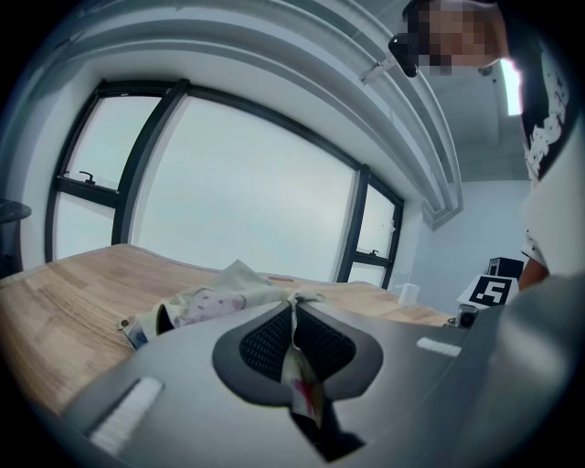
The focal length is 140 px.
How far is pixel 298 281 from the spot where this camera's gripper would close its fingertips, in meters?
0.51

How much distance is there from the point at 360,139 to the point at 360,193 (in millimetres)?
462

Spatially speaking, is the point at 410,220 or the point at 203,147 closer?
the point at 203,147

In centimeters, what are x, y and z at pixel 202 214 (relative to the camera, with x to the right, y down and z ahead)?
(-53.5, -11.7, 74.7)

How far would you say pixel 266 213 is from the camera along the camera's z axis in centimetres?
90.6

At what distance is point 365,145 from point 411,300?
1073 mm

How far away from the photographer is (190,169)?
0.69 meters

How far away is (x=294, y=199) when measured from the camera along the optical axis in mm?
979

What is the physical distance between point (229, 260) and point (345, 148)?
1234mm

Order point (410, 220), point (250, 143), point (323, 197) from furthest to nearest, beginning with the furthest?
point (410, 220) > point (323, 197) > point (250, 143)

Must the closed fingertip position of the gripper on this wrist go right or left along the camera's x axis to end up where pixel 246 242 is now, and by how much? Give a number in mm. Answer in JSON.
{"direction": "left", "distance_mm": 299}

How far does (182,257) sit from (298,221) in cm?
81.3

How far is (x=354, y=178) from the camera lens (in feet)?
3.91

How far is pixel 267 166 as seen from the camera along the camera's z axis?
87.7 centimetres

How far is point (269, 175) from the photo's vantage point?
2.912ft

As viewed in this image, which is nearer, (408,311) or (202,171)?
(408,311)

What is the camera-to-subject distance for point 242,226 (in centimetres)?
85.0

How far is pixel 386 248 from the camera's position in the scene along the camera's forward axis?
57.03 inches

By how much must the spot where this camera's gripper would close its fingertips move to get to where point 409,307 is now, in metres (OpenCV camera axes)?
(0.522, 0.280, 0.356)

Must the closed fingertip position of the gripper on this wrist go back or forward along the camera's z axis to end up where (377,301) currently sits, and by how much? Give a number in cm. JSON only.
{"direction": "forward", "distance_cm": 40.9}

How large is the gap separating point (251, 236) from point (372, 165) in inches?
48.09

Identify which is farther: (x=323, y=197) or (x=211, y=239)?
(x=323, y=197)

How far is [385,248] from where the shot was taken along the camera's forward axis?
1.44m

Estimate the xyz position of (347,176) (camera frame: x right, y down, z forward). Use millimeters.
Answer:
(520, -524, 1169)

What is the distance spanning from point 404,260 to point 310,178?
56.61 inches

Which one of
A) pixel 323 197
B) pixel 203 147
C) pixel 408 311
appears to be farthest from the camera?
pixel 323 197

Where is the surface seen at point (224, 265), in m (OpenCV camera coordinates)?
(-0.428, 0.204, 0.823)
